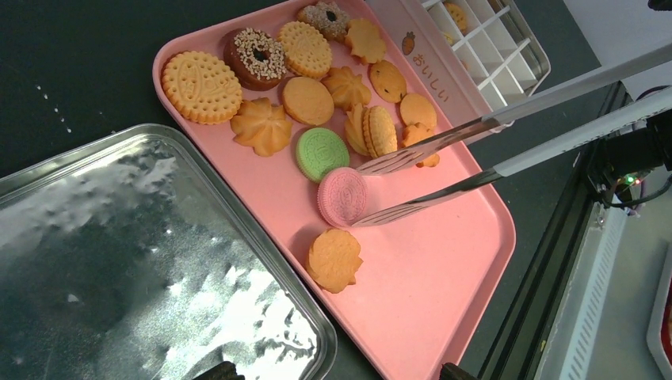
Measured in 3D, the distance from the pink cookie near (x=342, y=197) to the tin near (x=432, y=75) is 16 centimetres.
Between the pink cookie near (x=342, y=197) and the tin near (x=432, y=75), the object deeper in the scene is the tin.
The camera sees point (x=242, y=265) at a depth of 20 centimetres.
